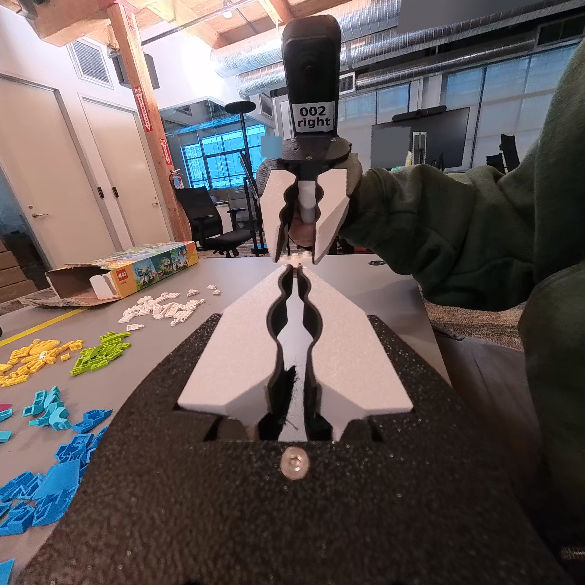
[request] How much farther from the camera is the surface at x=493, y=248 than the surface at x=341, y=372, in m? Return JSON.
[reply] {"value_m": 0.185}
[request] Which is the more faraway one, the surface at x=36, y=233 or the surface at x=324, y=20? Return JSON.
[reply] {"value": "surface at x=36, y=233"}
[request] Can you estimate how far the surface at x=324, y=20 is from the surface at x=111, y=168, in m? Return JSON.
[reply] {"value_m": 5.060}
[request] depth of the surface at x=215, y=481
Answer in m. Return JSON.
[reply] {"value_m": 0.047}
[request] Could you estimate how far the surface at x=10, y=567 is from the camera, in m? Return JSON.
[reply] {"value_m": 0.122}
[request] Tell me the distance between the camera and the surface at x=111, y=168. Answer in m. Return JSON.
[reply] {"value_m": 3.914}
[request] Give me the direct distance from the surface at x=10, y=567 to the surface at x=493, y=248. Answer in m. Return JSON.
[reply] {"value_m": 0.418}
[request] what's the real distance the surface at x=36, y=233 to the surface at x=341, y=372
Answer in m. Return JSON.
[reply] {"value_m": 4.386}
